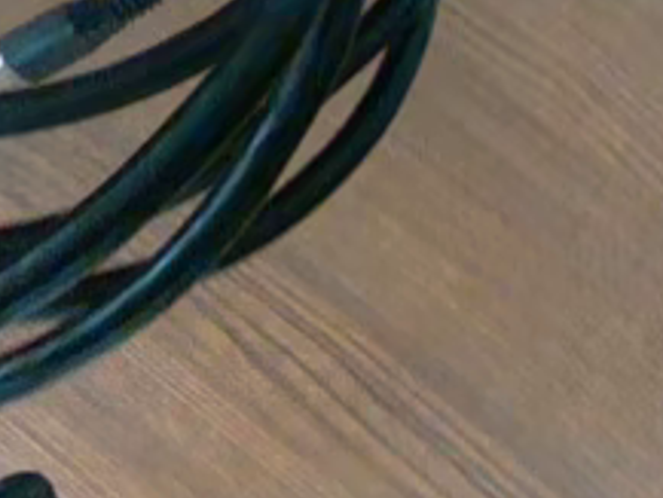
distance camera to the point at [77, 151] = 441 millimetres
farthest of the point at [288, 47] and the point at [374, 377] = the point at [374, 377]
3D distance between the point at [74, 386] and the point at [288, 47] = 298 millimetres
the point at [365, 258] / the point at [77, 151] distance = 126 millimetres
